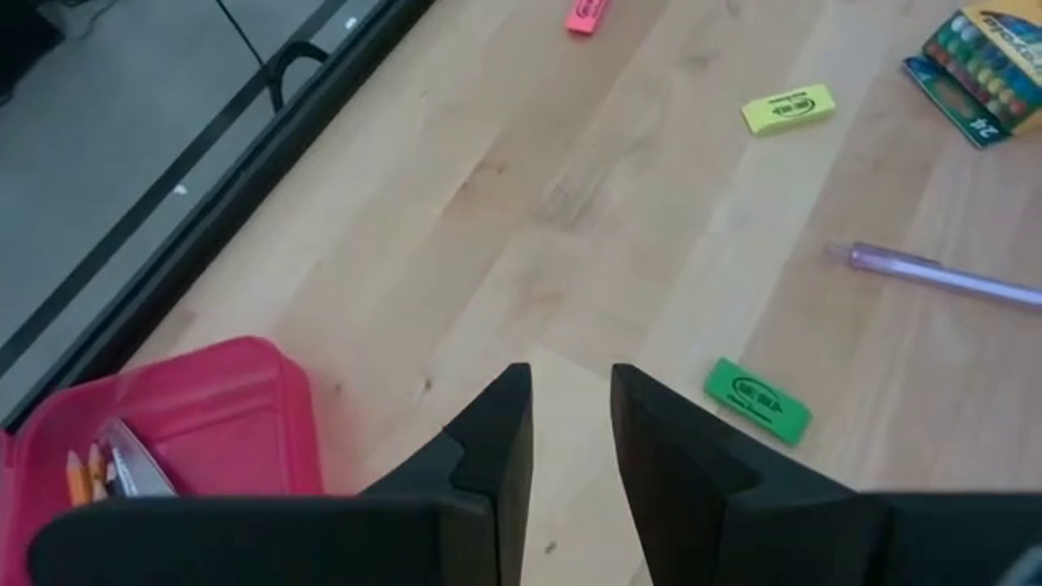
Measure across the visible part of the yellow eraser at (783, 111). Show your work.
True span ≈ 5.2 cm
Opposite edges: (744, 122), (832, 98)
Span in pixels = sqrt((832 - 744)^2 + (122 - 98)^2) = 91 px
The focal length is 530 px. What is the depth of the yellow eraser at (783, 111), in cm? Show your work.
Distance = focal length * true span / span in pixels = 530 * 5.2 / 91 = 30.3 cm
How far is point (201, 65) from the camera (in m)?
1.649
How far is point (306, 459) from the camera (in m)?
0.264
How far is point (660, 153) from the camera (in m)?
0.317
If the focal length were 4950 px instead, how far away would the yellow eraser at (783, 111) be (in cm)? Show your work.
Distance = focal length * true span / span in pixels = 4950 * 5.2 / 91 = 282.9 cm
